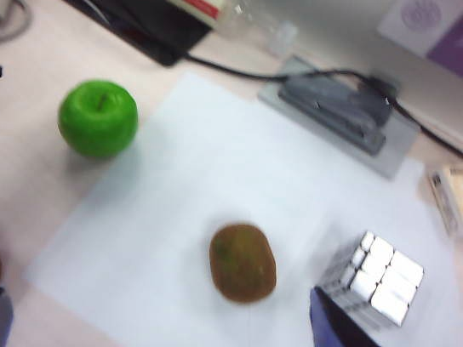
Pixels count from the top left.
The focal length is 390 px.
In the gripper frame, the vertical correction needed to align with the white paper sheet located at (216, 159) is 16.4 cm down.
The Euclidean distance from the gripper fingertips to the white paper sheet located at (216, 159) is 34.4 cm.
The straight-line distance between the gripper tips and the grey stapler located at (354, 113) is 39.3 cm.
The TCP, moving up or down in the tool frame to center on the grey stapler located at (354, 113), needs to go 11.8 cm down.
